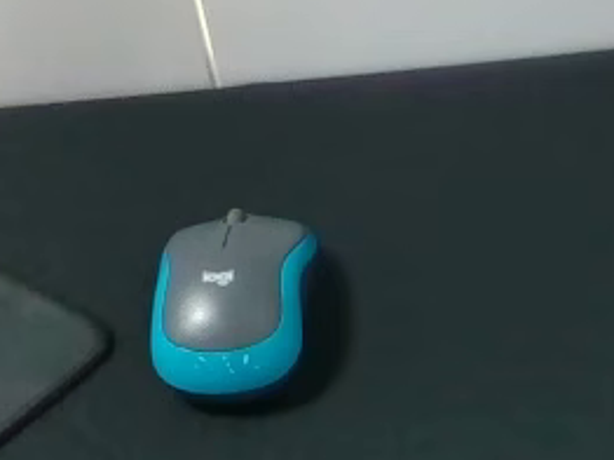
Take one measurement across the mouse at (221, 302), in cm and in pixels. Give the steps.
Real size: about 5.5 cm
Edges: (155, 292), (303, 316)
Apparent size = sqrt((303 - 155)^2 + (316 - 292)^2) = 150 px
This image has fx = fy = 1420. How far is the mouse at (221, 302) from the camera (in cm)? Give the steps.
Distance from the camera = focal length * real size / apparent size = 1420 * 5.5 / 150 = 52.1 cm
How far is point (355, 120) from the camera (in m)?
0.624
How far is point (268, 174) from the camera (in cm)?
60.3
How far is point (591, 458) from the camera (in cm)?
47.8
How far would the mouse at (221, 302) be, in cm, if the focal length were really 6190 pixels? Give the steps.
Distance from the camera = focal length * real size / apparent size = 6190 * 5.5 / 150 = 227.0 cm
